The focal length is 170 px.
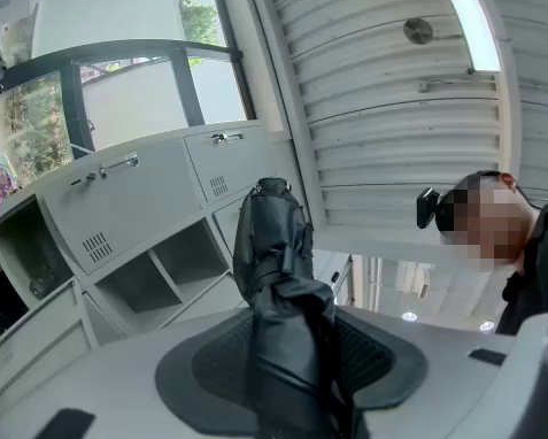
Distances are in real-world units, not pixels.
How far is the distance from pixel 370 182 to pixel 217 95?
1780mm

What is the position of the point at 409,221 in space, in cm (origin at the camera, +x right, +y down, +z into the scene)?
(144.1, 0.3, 153.7)

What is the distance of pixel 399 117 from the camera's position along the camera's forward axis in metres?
1.21

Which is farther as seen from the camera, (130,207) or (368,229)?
(368,229)

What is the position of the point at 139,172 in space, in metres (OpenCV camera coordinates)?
(-0.391, -0.138, 0.438)

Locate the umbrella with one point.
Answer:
(276, 280)

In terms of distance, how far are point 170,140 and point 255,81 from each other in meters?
1.65

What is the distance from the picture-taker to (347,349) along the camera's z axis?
66 mm

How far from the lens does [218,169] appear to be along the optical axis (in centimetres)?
67.6

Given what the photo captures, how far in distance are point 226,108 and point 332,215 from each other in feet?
5.68

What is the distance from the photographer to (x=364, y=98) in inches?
52.22

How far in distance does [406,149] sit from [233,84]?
1852 mm

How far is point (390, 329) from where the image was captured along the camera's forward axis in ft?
0.18

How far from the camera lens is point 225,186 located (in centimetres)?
70.4

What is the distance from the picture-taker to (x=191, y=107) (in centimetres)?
127.8

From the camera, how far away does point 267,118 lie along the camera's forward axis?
174.1 centimetres

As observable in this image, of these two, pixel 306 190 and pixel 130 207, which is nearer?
pixel 130 207

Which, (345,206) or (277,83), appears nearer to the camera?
(277,83)
